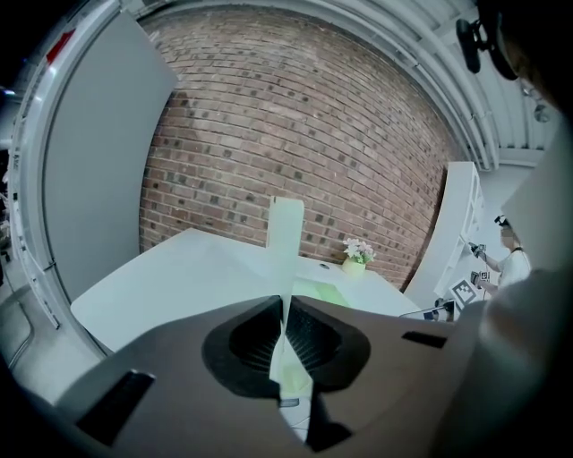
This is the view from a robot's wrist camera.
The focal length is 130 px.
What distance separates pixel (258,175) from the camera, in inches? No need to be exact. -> Pixel (258,175) sits about 24 in away.
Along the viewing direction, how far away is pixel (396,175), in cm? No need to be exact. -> It's about 71 cm away.
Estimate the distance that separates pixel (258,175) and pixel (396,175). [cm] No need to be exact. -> Roughly 88 cm.
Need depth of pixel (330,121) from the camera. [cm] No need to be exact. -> I'd estimate 58 cm.
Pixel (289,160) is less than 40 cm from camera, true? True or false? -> False
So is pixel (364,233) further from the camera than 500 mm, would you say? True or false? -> True
